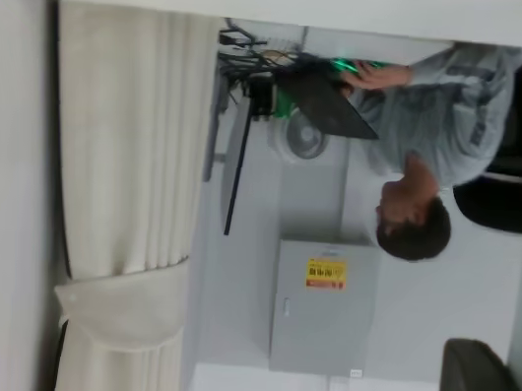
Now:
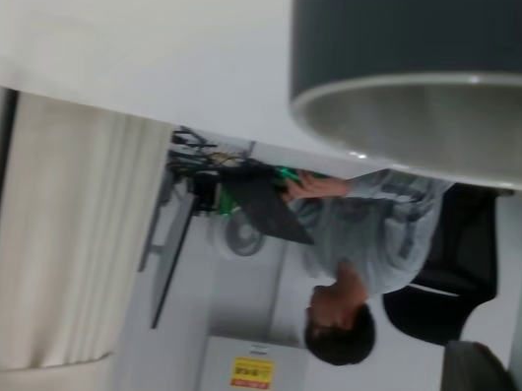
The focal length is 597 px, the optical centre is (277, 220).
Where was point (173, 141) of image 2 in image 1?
[222, 42]
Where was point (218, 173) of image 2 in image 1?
[272, 74]
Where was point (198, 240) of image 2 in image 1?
[261, 148]
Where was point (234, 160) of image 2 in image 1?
[287, 56]
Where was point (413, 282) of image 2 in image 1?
[487, 170]
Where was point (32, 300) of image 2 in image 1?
[105, 212]
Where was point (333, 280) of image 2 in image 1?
[401, 175]
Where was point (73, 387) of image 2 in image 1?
[155, 291]
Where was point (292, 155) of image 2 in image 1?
[348, 43]
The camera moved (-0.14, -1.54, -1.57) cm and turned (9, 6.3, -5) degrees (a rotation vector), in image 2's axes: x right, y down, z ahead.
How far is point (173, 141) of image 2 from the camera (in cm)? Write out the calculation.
Same point in image 1: (222, 42)
Lens distortion: small
Without the rotation = (222, 42) rotated by (-9, -6.3, 5) degrees = (169, 132)
Disparity in y = 132 - 141 = -9 px, too small to triangulate
Estimated depth ~ 135.9 cm
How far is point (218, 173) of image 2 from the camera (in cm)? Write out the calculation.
Same point in image 1: (272, 74)
Lens distortion: small
Without the rotation = (272, 74) rotated by (-9, -6.3, 5) degrees = (215, 167)
Disparity in y = 167 - 173 = -6 px, too small to triangulate
Estimated depth ~ 182.0 cm
